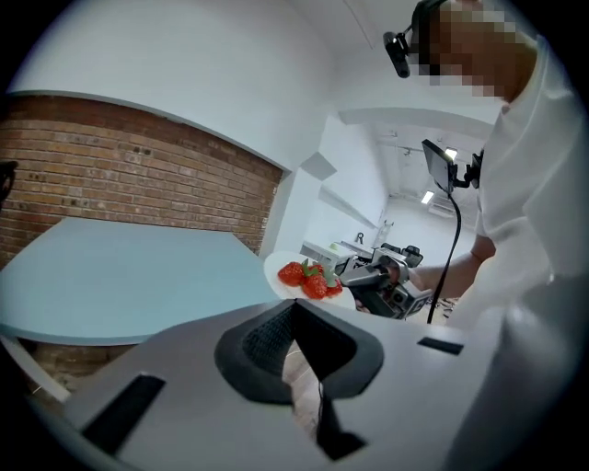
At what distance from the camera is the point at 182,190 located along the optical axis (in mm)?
742

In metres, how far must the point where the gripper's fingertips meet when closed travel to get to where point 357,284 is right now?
0.163

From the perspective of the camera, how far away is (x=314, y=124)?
1.056m

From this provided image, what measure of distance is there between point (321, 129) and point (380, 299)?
1.291 meters

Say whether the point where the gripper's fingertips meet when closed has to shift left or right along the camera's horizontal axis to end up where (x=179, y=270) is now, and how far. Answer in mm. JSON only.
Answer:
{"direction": "left", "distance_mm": 453}

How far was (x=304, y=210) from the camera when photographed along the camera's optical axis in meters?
1.395

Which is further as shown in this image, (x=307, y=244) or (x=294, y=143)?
(x=307, y=244)

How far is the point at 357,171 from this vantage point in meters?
2.256

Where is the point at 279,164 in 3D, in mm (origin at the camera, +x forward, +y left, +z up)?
(1075, 129, 578)

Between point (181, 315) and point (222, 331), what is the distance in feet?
1.260

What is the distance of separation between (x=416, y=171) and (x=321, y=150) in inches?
142.97

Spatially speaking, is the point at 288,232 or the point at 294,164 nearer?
the point at 294,164

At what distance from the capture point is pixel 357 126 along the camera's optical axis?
6.037 ft

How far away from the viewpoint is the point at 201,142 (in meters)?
0.707

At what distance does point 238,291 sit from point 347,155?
7.271 feet

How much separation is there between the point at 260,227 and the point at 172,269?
0.933 meters

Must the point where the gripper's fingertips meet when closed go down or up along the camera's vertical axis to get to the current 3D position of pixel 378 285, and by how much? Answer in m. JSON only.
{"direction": "down", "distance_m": 0.050}

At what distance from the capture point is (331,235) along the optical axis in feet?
8.717

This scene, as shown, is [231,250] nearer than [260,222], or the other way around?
[231,250]

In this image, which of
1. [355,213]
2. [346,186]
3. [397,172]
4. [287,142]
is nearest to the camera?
[287,142]

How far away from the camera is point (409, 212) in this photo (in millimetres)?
4634

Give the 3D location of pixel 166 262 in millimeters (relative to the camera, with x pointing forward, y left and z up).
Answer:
(438, 521, -117)

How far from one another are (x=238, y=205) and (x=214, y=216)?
213mm

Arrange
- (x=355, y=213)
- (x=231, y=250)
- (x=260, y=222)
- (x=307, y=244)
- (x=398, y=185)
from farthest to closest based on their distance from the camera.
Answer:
(x=398, y=185), (x=355, y=213), (x=307, y=244), (x=260, y=222), (x=231, y=250)

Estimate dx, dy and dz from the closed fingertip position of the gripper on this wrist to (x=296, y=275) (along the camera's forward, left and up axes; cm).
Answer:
(6.6, 0.6, -0.1)

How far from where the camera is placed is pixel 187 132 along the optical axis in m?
0.619

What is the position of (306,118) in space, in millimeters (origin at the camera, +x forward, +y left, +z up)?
(1065, -102, 1072)
